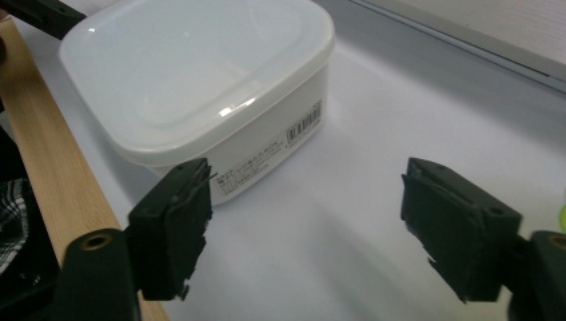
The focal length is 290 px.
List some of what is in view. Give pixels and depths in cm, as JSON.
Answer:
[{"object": "container", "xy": [200, 80], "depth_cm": 12.6}]

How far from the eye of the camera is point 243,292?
139mm

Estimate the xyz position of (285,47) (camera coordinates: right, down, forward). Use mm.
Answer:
(1, -50, 129)

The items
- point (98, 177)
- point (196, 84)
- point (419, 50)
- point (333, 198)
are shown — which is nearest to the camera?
point (196, 84)

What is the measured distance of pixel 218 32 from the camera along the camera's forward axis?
142 mm

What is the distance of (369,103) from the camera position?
18.7 cm

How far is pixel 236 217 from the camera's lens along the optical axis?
0.159 m

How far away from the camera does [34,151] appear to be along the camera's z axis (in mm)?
218

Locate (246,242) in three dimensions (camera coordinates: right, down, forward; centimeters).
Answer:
(-1.9, 4.3, 15.1)

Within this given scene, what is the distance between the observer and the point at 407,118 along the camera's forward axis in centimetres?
17.7

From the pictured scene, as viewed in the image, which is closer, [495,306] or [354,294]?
[495,306]

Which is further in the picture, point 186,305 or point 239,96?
point 186,305

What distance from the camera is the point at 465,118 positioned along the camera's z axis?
0.171m

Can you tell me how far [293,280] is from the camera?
13.8 centimetres

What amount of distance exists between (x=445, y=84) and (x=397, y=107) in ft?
0.121

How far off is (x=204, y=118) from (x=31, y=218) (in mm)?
215

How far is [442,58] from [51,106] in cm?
30.5

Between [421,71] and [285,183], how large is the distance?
12.2 centimetres
